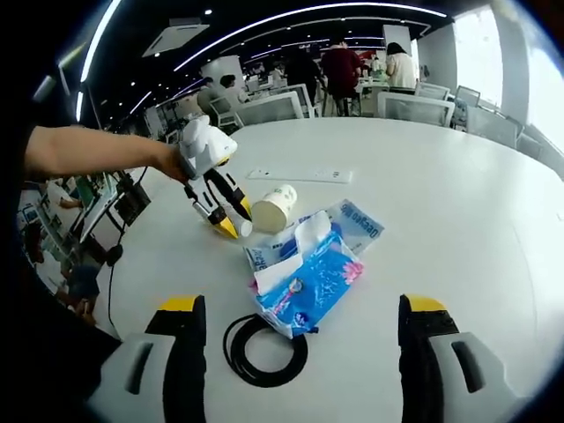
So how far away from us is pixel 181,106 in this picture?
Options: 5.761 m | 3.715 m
3.715 m
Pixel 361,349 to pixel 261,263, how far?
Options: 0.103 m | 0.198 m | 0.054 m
0.198 m
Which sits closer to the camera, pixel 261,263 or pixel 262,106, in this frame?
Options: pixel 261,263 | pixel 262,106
pixel 261,263
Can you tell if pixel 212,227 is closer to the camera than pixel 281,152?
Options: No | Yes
Yes
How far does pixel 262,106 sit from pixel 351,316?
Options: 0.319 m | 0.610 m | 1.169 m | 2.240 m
1.169 m
